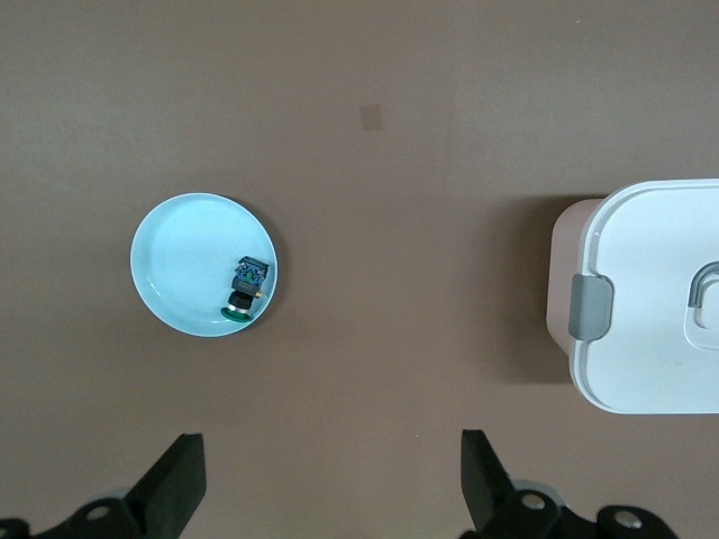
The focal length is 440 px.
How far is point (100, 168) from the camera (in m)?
0.54
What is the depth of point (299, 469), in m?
0.63
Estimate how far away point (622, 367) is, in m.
0.43
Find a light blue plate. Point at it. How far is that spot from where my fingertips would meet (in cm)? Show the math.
Where the fingertips would meet: pixel (335, 438), depth ~ 16.4 cm
Light blue plate: pixel (191, 241), depth ~ 55.5 cm
Ahead = object depth - fingertip depth = 55.5 - 16.4 = 39.1 cm
Right of the fingertips ~ -20.9 cm
Down from the fingertips ~ -10.4 cm
Total distance = sqrt(ahead**2 + right**2 + down**2) = sqrt(39.1**2 + (-20.9)**2 + (-10.4)**2) = 45.5 cm
